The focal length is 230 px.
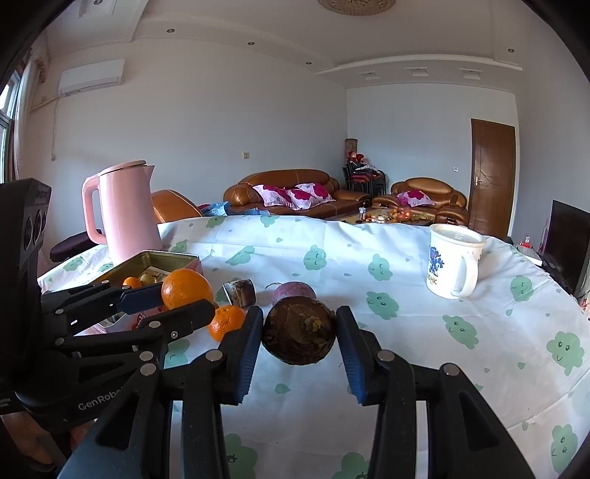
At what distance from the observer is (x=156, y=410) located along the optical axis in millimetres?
48

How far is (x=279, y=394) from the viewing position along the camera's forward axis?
6.65 inches

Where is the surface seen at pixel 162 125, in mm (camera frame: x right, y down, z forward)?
(-1548, -1467, 1939)

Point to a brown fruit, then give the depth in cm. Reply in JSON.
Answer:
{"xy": [299, 330], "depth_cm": 10.7}

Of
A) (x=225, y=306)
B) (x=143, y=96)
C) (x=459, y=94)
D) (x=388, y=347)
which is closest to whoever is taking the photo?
(x=388, y=347)

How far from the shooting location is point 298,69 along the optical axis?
2.980 meters

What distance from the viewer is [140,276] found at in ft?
1.184

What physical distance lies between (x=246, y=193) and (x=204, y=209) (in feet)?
3.573

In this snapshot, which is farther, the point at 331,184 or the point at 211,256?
the point at 331,184

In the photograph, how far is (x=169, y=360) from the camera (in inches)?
7.62

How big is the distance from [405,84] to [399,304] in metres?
4.748

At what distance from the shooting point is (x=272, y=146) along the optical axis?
3113mm

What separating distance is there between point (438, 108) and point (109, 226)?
4.642 meters

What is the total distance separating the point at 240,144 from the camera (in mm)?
2755

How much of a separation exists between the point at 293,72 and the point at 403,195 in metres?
2.775

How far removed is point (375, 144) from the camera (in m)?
3.948

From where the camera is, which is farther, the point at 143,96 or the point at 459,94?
the point at 459,94

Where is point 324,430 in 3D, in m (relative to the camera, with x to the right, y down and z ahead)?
(0.020, 0.135, 0.133)
